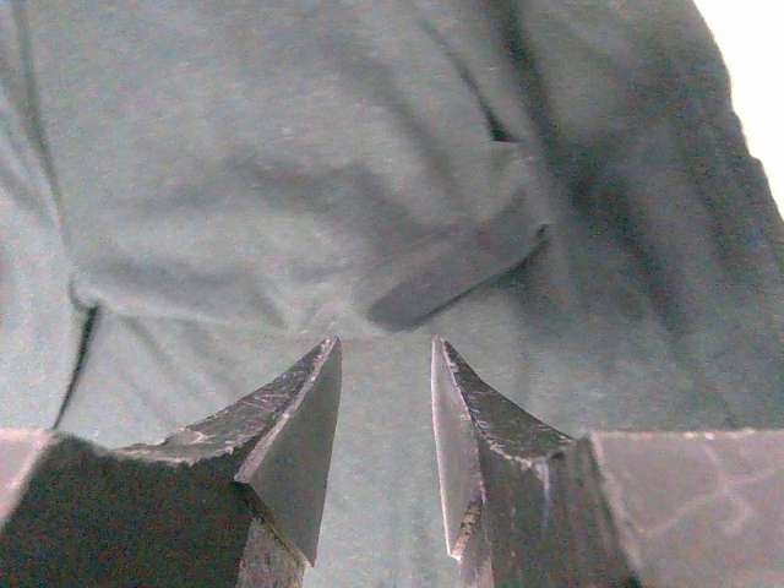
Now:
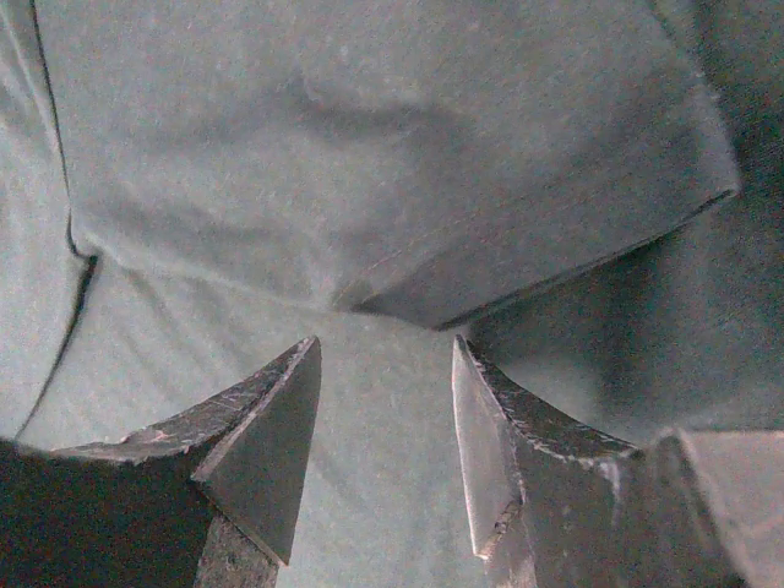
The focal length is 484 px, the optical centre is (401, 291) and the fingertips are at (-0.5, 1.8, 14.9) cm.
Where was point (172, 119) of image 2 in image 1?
[154, 191]
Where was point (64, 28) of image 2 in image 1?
[60, 123]
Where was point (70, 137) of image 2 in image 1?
[70, 209]
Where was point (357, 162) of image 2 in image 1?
[303, 217]
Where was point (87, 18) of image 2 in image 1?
[81, 115]
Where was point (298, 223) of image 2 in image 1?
[263, 268]
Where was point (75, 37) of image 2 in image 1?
[70, 129]
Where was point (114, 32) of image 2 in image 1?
[104, 124]
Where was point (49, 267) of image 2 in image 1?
[54, 321]
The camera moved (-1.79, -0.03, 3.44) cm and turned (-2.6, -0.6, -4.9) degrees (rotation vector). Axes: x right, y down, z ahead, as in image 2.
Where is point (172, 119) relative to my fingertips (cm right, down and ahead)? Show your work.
Same point in image 1: (154, 191)
Lens distortion: small
Corrected for the turn = (154, 191) rotated by (2.6, 0.6, 4.9) degrees = (168, 148)
Disparity in y = 148 − 119 = 29 px
Pixels from centre = 148 − 291 = -143 px
Depth = (focal length × move down − pixels from centre × move ahead) / disparity = (484 × (-0.03) − (-143) × 3.44) / 29 = (-14.52 − (-491.92)) / 29 = 477.4 / 29 = 16.5 cm
Right of the camera = (x − centre x) × depth / focal length = (172 − 401) × 16.5 / 484 = -7.8 cm
Down from the camera = (y − centre y) × depth / focal length = (119 − 291) × 16.5 / 484 = -5.9 cm
Offset = (right, down, depth) − fingertips = (-7.8, -5.9, 16.5) − (-0.5, 1.8, 14.9) = (-7.3, -7.7, 1.6) cm
Between the fingers? no
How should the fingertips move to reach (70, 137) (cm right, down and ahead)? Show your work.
Same point in image 1: (70, 209)
Lens distortion: small
Corrected for the turn = (70, 209) rotated by (2.6, 0.6, 4.9) degrees = (83, 159)
Disparity in y = 159 − 137 = 22 px
Pixels from centre = 159 − 291 = -132 px
Depth = (focal length × move down − pixels from centre × move ahead) / disparity = (484 × (-0.03) − (-132) × 3.44) / 22 = (-14.52 − (-454.08)) / 22 = 439.56 / 22 = 20.0 cm
Right of the camera ≈ -13.9 cm
Down from the camera ≈ -6.5 cm
Offset = (right, down, depth) − fingertips = (-13.9, -6.5, 20.0) − (-0.5, 1.8, 14.9) = (-13.4, -8.3, 5.1) cm
Between the fingers? no
